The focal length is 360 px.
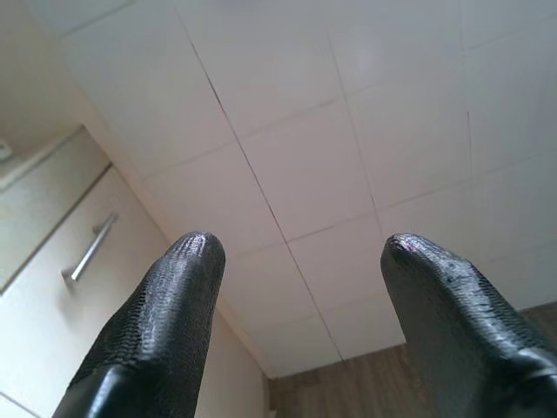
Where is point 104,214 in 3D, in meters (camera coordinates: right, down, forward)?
(-0.275, 0.007, 0.552)

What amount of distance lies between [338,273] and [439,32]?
51.4cm

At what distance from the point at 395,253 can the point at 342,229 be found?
67.3 centimetres

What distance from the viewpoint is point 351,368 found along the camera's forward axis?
3.178 ft

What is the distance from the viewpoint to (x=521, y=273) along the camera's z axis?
2.839ft

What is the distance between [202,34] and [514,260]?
837 millimetres

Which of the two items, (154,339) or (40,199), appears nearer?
(154,339)

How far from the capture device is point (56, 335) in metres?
0.405

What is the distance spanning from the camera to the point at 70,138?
1.768 feet

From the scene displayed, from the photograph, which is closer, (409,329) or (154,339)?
(154,339)

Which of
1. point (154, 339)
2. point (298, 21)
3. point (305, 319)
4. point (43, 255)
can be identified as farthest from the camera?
point (305, 319)

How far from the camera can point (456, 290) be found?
67 mm

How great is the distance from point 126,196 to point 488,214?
741 mm

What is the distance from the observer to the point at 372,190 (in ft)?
2.302

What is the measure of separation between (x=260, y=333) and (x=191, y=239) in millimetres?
883

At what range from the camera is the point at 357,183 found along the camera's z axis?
0.690 metres

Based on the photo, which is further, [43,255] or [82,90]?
[82,90]

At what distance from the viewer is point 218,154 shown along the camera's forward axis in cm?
63.8

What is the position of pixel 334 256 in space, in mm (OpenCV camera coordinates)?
(120, 103, 796)

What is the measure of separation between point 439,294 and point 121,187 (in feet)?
2.085

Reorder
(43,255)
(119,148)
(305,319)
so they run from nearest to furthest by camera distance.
1. (43,255)
2. (119,148)
3. (305,319)

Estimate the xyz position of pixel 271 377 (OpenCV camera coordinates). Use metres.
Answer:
(-0.028, 0.481, 1.024)

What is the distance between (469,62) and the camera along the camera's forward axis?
1.867ft
